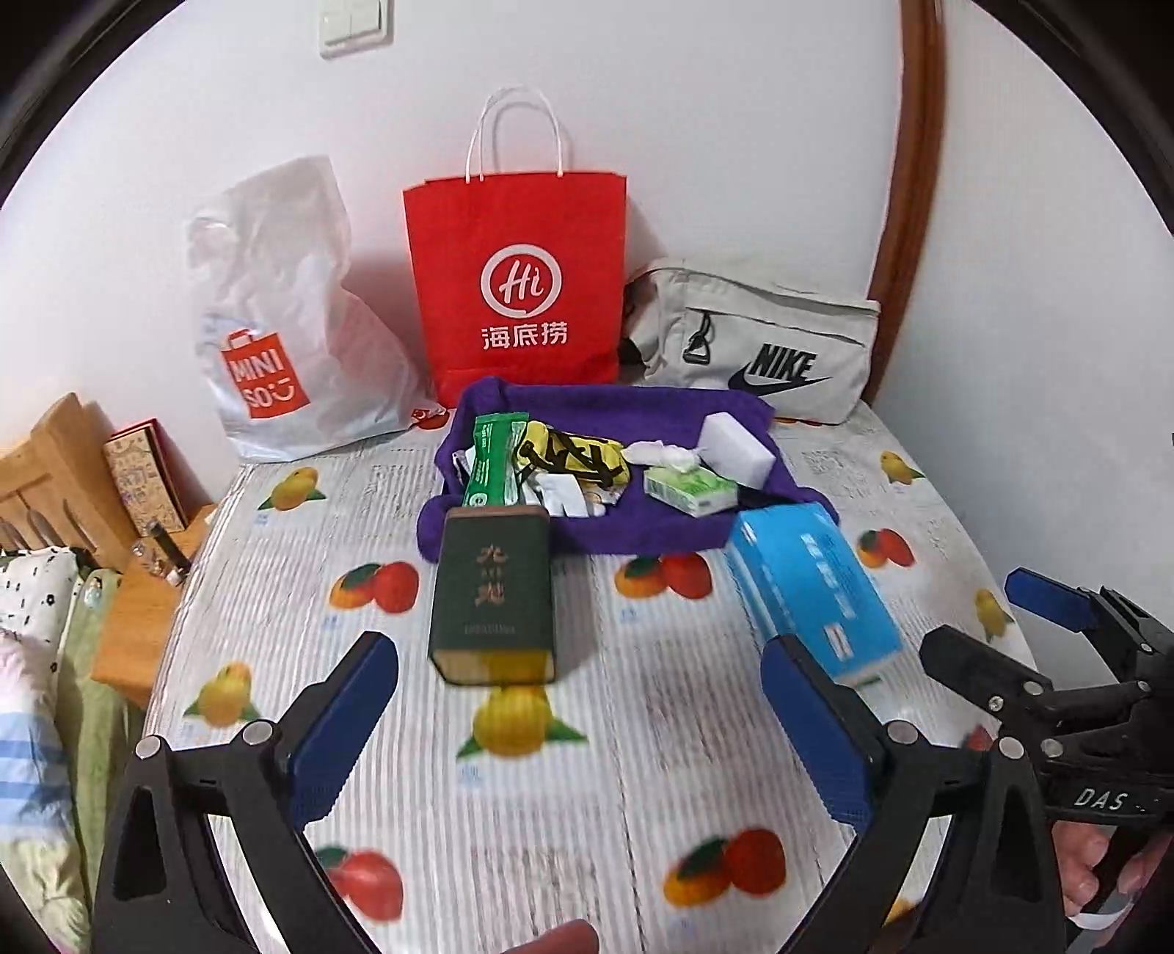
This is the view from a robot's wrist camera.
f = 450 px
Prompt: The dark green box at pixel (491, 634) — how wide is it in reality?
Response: I'd put it at 3.0 in.

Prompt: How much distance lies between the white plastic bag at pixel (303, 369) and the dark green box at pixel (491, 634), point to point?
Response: Roughly 12.4 in.

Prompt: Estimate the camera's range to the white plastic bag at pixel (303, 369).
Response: Its depth is about 14.2 in.

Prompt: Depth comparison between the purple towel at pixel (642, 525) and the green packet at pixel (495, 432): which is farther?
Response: The green packet is further.

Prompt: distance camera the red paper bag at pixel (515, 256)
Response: 16.1 in.

